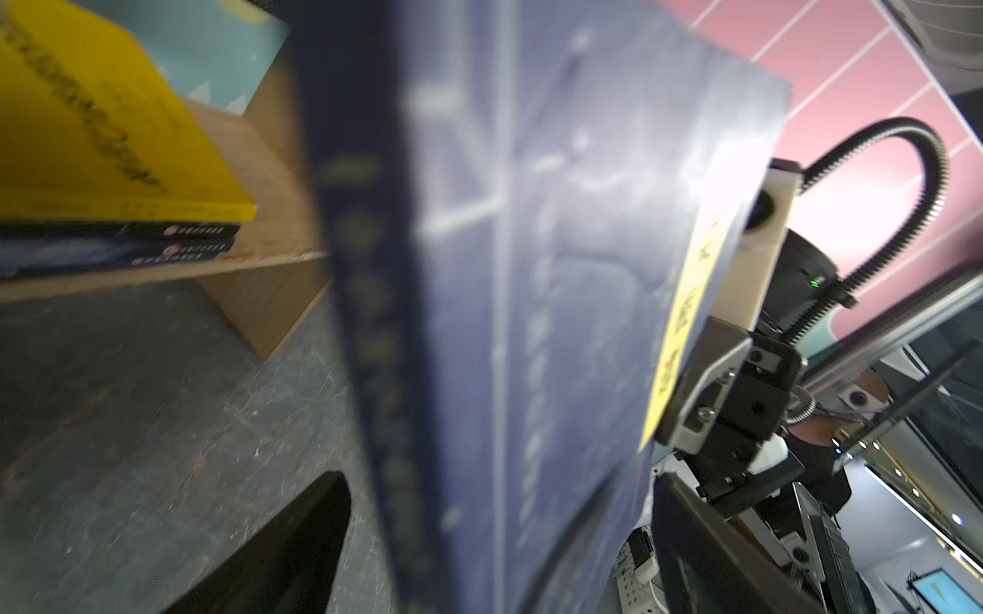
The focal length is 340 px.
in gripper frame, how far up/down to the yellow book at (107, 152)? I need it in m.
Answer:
up by 0.07
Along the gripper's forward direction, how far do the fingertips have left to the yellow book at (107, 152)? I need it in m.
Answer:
0.13
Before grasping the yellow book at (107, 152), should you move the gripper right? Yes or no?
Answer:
No.
